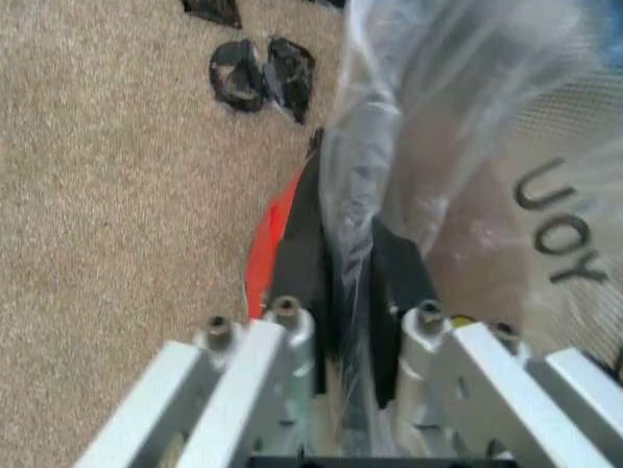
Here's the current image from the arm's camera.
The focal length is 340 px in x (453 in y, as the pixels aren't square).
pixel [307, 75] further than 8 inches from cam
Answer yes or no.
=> yes
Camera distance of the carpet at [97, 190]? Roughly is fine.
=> 0.33 meters
